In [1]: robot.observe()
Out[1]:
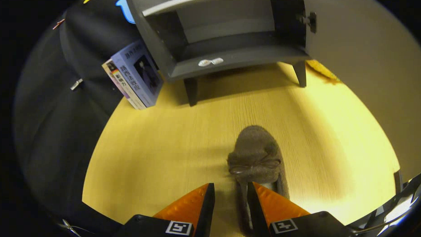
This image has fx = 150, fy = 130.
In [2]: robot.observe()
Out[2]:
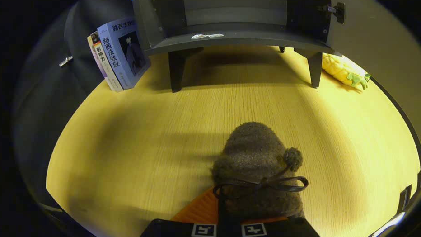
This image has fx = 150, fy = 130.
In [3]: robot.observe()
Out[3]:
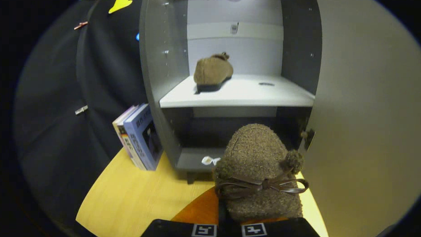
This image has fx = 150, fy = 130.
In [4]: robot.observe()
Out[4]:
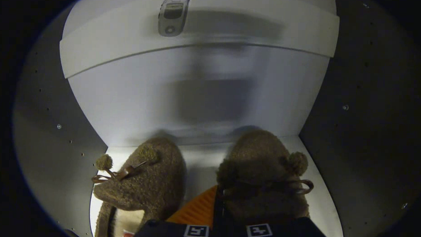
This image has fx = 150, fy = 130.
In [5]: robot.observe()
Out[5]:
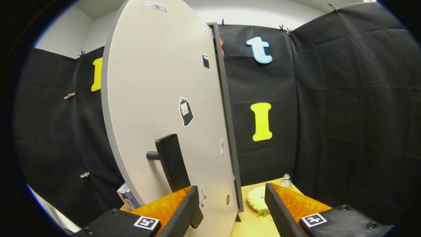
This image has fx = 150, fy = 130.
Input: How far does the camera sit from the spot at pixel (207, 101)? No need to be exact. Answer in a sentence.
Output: The depth is 30 cm.
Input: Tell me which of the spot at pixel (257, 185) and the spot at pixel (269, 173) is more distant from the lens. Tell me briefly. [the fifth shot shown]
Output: The spot at pixel (269, 173), by depth.
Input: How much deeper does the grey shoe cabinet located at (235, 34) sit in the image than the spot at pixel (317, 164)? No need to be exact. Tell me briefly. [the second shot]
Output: Estimated 7 cm.
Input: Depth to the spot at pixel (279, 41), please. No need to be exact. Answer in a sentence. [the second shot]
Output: The camera is 20 cm from the spot at pixel (279, 41).
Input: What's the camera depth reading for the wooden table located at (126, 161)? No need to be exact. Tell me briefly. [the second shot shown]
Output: 21 cm, roughly.
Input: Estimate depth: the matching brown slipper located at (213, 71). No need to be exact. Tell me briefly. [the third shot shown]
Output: 29 cm, roughly.
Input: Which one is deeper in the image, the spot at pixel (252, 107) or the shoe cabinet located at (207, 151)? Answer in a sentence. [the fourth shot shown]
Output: That would be the shoe cabinet located at (207, 151).
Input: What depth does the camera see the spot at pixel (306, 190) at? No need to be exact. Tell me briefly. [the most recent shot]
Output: Estimated at 84 cm.
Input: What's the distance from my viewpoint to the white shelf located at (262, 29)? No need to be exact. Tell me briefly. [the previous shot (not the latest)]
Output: Looks like 10 cm.
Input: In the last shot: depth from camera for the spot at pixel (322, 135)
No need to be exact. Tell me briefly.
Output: Close to 73 cm.
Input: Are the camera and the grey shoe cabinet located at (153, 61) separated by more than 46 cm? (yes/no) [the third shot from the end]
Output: no
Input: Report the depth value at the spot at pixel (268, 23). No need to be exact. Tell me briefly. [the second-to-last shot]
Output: Approximately 10 cm.
